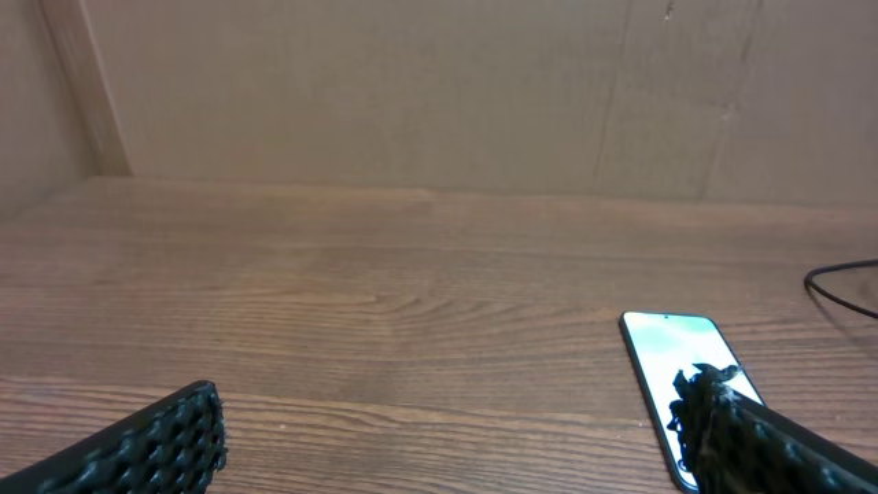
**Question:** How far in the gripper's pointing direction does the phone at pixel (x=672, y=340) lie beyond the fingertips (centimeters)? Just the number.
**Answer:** 21.0

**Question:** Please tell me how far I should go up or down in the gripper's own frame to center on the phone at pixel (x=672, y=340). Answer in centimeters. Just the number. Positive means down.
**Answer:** 14.6

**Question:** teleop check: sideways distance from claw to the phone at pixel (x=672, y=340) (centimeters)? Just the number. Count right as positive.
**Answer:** 18.2

